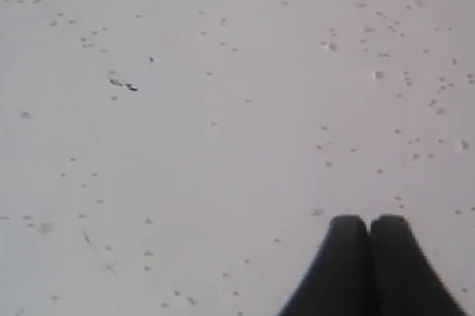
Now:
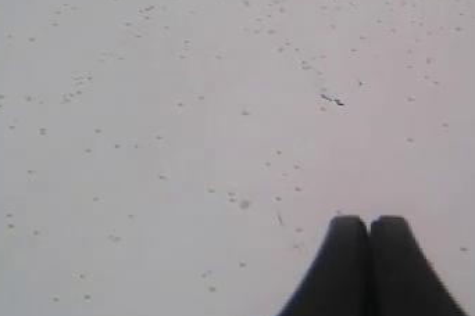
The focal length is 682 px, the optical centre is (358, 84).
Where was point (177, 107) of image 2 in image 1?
out of view
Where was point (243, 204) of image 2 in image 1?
[43, 228]
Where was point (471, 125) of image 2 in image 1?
[274, 97]
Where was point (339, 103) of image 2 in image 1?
[131, 88]
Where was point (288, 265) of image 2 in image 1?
[102, 291]
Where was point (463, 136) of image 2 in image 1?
[266, 112]
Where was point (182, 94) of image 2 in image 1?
out of view
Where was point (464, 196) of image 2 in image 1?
[273, 182]
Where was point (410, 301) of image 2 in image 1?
on the gripper
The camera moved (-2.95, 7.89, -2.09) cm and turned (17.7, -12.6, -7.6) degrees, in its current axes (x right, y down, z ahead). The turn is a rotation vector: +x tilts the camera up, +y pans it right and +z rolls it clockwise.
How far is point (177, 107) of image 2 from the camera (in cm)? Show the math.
In image 1: out of view, so can't triangulate
Estimated depth ≈ 33.7 cm
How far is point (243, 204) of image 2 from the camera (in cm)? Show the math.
In image 1: (43, 228)
Lens distortion: small
With the camera's turn undone = (43, 228) rotated by (-17.7, 12.6, 7.6) degrees = (157, 412)
Disparity in y = 412 - 204 = 208 px
Pixels from centre = 412 - 84 = 328 px
Depth = (focal length × move down - pixels from centre × move ahead) / disparity = (682 × 7.89 - 328 × (-2.09)) / 208 = (5380.98 - (-685.52)) / 208 = 6066.5 / 208 = 29.2 cm
